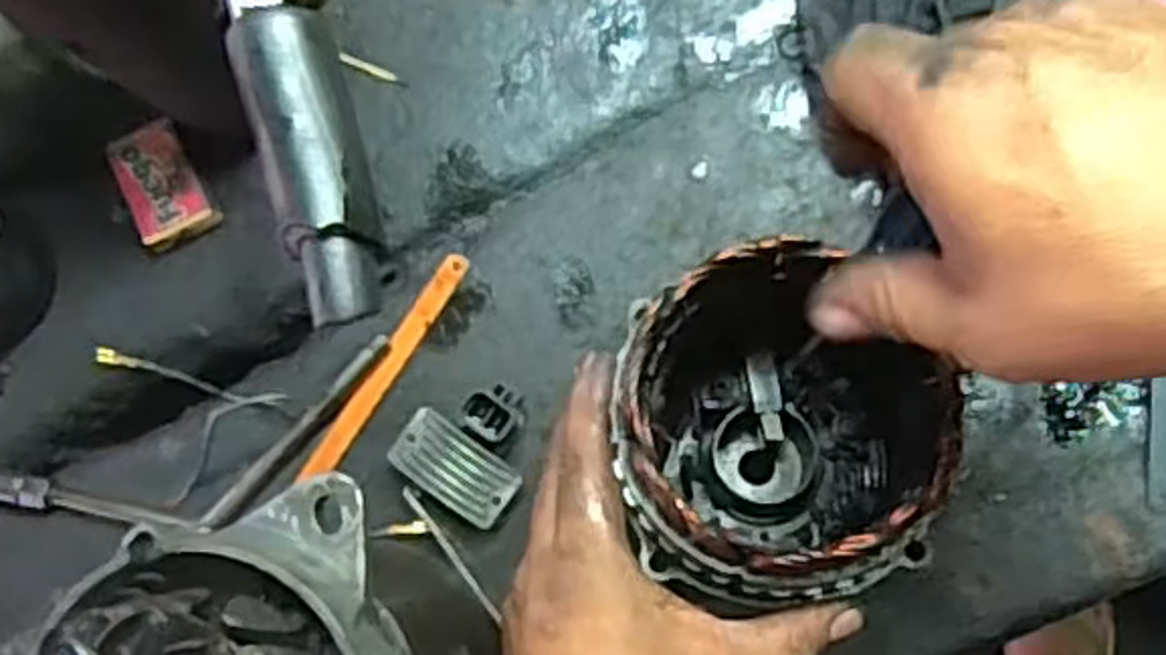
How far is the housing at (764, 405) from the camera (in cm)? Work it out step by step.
Edges: (783, 237), (783, 614)
True size: about 14.7 cm
Size in the image = 614 - 237 = 377 px
Focal length: about 1200 px
Distance from the camera = focal length * true size / size in the image = 1200 * 14.7 / 377 = 46.8 cm
